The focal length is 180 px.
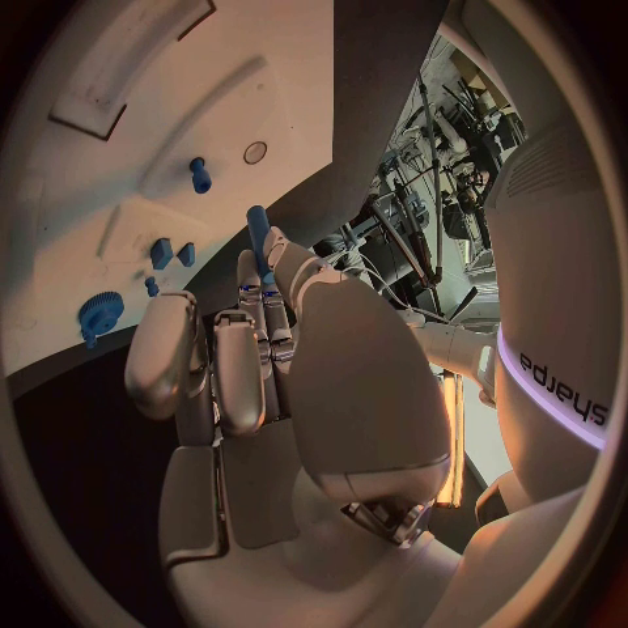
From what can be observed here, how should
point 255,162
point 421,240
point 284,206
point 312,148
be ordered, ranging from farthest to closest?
1. point 421,240
2. point 284,206
3. point 312,148
4. point 255,162

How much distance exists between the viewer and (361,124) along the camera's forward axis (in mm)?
171

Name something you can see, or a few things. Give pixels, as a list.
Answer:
- blue pin [258, 230]

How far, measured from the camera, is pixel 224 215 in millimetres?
183

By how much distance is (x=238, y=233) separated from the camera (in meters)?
0.252

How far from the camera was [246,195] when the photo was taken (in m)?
0.179

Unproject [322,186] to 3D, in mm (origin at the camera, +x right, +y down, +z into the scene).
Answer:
(21, -175, 278)

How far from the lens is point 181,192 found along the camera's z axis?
112 mm

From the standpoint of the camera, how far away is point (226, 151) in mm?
109

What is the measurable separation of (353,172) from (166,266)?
32.7 centimetres

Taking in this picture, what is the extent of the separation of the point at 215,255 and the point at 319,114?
0.228 m

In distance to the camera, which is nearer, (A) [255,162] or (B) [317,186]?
(A) [255,162]

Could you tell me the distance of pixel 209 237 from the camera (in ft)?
0.666

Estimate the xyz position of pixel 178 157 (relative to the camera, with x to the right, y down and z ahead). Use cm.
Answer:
(-9.2, -8.6, 8.5)

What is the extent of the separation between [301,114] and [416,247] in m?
0.673

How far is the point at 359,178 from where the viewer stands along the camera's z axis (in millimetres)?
325

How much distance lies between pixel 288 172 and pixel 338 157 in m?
0.086

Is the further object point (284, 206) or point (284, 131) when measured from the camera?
point (284, 206)
